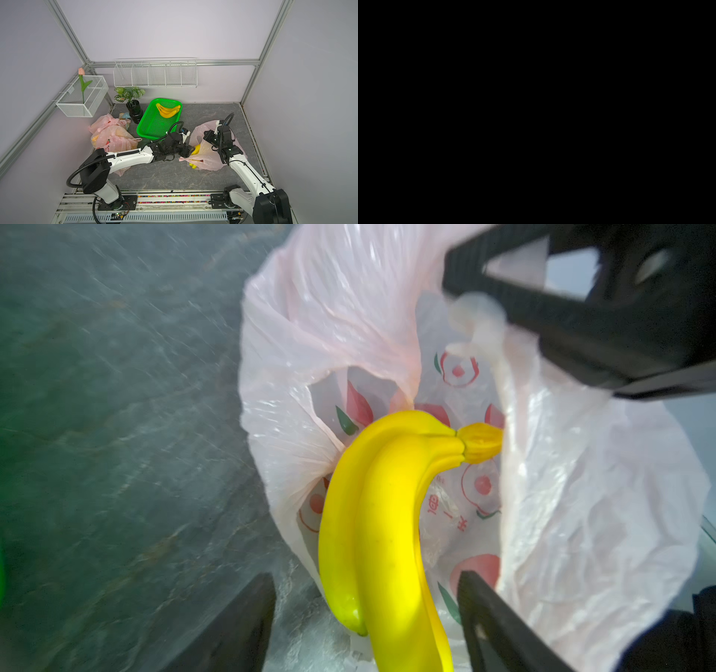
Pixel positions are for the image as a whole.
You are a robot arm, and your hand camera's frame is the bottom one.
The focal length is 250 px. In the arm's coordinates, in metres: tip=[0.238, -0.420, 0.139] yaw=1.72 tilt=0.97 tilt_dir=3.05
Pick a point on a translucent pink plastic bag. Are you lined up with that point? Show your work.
Translucent pink plastic bag: at (339, 301)
Spot straight below the gripper: (310, 581)
Error right in the image ≈ -0.020 m (measured in the arm's xy plane; from this camera angle, the point appears right of the landing spot)
Error up in the image ≈ 0.109 m
Image right, in the arm's axes = (cos(yaw), sin(yaw)) = (cos(1.72), sin(1.72)) = (-0.149, 0.989)
Image up, in the arm's axes = (-sin(yaw), cos(yaw)) = (-0.989, -0.149)
Move = error right · image right + error up · image up = -0.020 · (-0.149, 0.989) + 0.109 · (-0.989, -0.149) = (-0.105, -0.036) m
Goal = tip + move = (0.238, -0.420) + (-0.105, -0.036) = (0.133, -0.456) m
Distance to move = √((-0.105)² + (-0.036)²) = 0.111 m
Lined up (within 0.02 m)? 0.111 ≥ 0.02, so no
